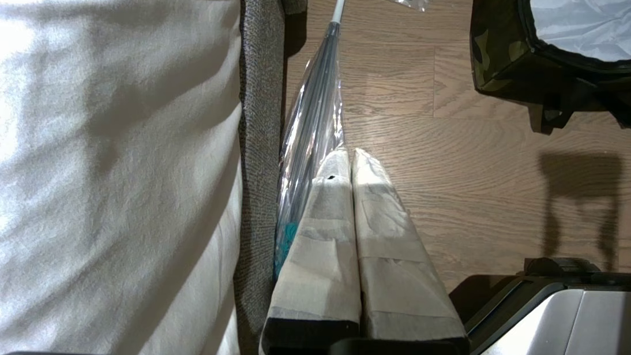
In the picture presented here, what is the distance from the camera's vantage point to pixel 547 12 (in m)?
0.662

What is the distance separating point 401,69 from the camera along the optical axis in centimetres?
66.6

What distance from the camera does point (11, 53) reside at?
12.2cm

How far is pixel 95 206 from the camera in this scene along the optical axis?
148mm

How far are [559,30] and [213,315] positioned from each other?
0.736m

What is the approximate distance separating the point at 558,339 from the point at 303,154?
1.378 feet

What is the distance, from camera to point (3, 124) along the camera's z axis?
0.391 feet

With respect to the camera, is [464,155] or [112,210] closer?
[112,210]

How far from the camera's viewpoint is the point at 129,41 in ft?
0.550

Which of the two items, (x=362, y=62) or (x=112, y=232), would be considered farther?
(x=362, y=62)

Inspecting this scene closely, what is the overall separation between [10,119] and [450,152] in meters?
0.627

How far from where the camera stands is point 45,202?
12.9cm

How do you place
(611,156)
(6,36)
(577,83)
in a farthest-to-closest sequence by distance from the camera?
1. (611,156)
2. (577,83)
3. (6,36)

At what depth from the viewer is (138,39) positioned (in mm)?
174

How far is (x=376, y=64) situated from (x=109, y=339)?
61.3cm

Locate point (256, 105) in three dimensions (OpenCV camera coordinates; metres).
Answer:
(-0.060, -0.072, 0.377)

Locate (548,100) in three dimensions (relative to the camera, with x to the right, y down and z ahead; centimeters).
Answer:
(37.7, -12.4, 60.4)

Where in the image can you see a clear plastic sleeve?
(313, 133)
